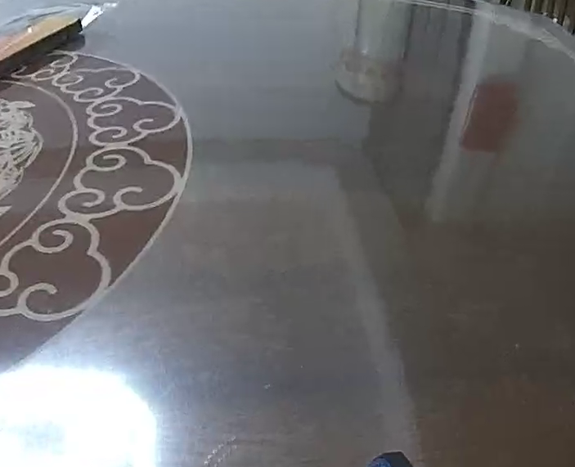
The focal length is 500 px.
pixel of the lamp glare: 53,446
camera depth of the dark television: not in view
viewer distance to the spot at 199,330: 15.2 cm
deeper object, the spot at 110,453 vs the spot at 338,24: the spot at 338,24
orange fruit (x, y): orange fruit not found
